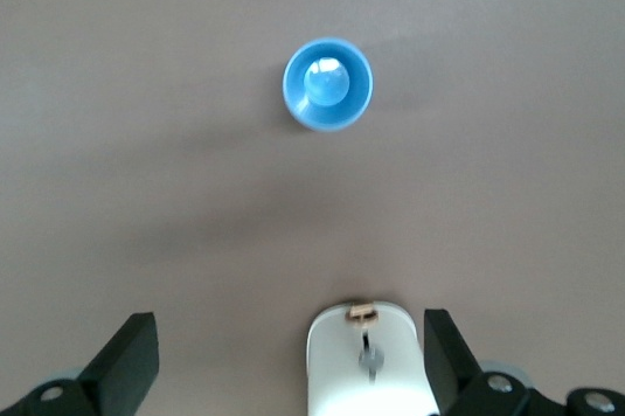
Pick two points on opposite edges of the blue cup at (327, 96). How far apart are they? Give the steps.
Physical size ≈ 8.9 cm
Edge pixels: (327, 39), (327, 131)
Size in the image = 131 - 39 = 92 px
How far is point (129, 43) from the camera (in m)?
0.510
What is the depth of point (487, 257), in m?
0.551
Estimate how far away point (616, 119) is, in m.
0.518
